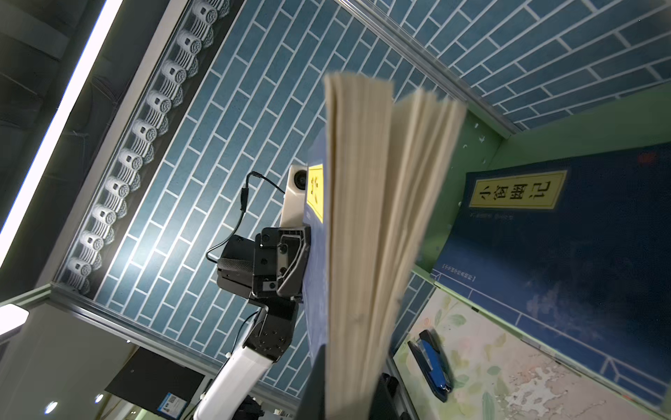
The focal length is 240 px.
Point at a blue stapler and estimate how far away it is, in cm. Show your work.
Pixel: (425, 349)
Edges: (422, 372), (445, 360)
Apparent size = √((445 − 422)² + (372 − 360)²) = 26 px
Physical size ≈ 5.9 cm
Depth = focal length × physical size ÷ apparent size = 240 × 5.9 ÷ 26 = 54.5 cm
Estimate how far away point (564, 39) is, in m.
0.42
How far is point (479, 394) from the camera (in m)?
0.45
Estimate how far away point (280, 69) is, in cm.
62.1
